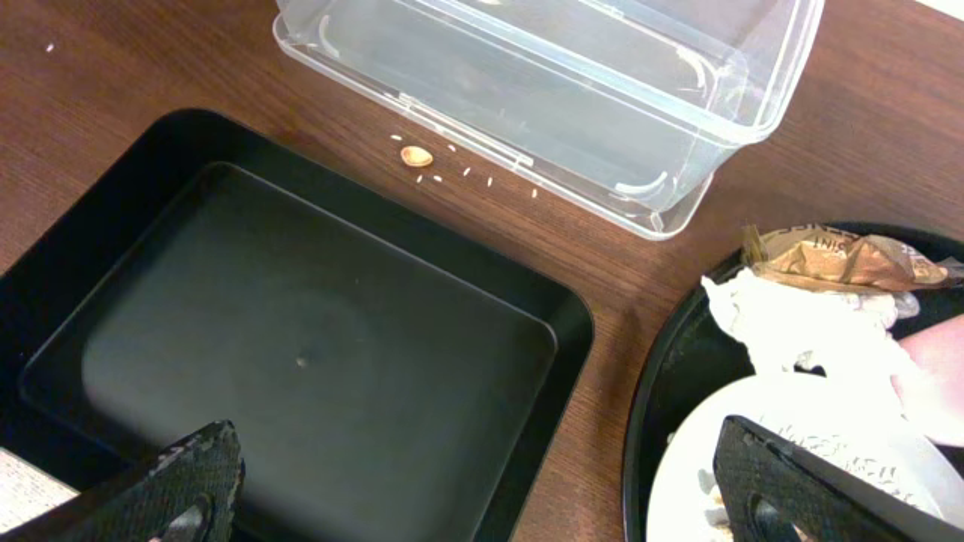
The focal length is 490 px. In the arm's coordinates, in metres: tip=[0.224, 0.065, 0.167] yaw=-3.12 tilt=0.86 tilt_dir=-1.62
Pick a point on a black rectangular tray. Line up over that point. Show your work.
Black rectangular tray: at (235, 292)
Going straight down, the gripper lands at: (450, 464)
Gap right in the picture: about -0.127 m
Gap up in the picture: about 0.090 m
Picture right, in the arm's axes = (cos(yaw), sin(yaw)) = (cos(-3.12), sin(-3.12)) = (-1.000, -0.022)
Picture up, in the arm's axes = (-sin(yaw), cos(yaw)) = (0.022, -1.000)
Move = gap right * picture right + gap up * picture up = -0.127 * (-1.000, -0.022) + 0.090 * (0.022, -1.000) = (0.129, -0.087) m
New position = tip + move = (0.224, 0.065) + (0.129, -0.087) = (0.353, -0.022) m
Distance to move = sqrt(0.129^2 + (-0.087)^2) = 0.156 m
Lined up to begin with (within 0.02 m)? 0.156 >= 0.02, so no
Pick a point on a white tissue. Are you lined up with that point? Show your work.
White tissue: at (802, 328)
Going straight down, the gripper lands at: (450, 464)
Gap right in the picture: about 0.194 m
Gap up in the picture: about 0.073 m
Picture right, in the arm's axes = (cos(yaw), sin(yaw)) = (cos(-3.12), sin(-3.12)) = (-1.000, -0.022)
Picture up, in the arm's axes = (-sin(yaw), cos(yaw)) = (0.022, -1.000)
Move = gap right * picture right + gap up * picture up = 0.194 * (-1.000, -0.022) + 0.073 * (0.022, -1.000) = (-0.192, -0.077) m
New position = tip + move = (0.224, 0.065) + (-0.192, -0.077) = (0.032, -0.012) m
Distance to move = sqrt((-0.192)^2 + (-0.077)^2) = 0.207 m
Lined up (within 0.02 m)? 0.207 >= 0.02, so no
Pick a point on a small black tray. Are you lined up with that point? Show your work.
Small black tray: at (698, 360)
Going straight down, the gripper lands at: (450, 464)
Gap right in the picture: about 0.144 m
Gap up in the picture: about 0.060 m
Picture right, in the arm's axes = (cos(yaw), sin(yaw)) = (cos(-3.12), sin(-3.12)) = (-1.000, -0.022)
Picture up, in the arm's axes = (-sin(yaw), cos(yaw)) = (0.022, -1.000)
Move = gap right * picture right + gap up * picture up = 0.144 * (-1.000, -0.022) + 0.060 * (0.022, -1.000) = (-0.143, -0.063) m
New position = tip + move = (0.224, 0.065) + (-0.143, -0.063) = (0.081, 0.002) m
Distance to move = sqrt((-0.143)^2 + (-0.063)^2) = 0.156 m
Lined up (within 0.02 m)? 0.156 >= 0.02, so no
